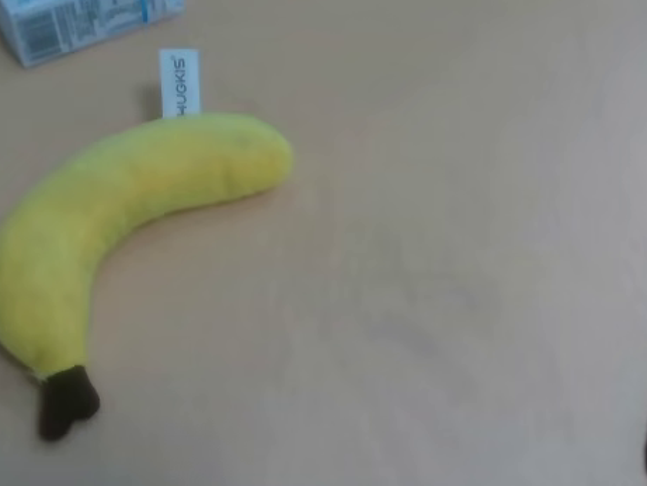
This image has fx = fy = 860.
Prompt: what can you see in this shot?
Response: a yellow plush banana with a white tag, part of a printed box at the top left, and a bit of something dark at the right edge, all on a tan surface.

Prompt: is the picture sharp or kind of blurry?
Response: a bit soft and blurry

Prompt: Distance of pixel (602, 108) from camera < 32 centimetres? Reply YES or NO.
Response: NO

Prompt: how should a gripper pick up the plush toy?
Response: grip it gently across the middle of its curved body, since it's soft and will squish.

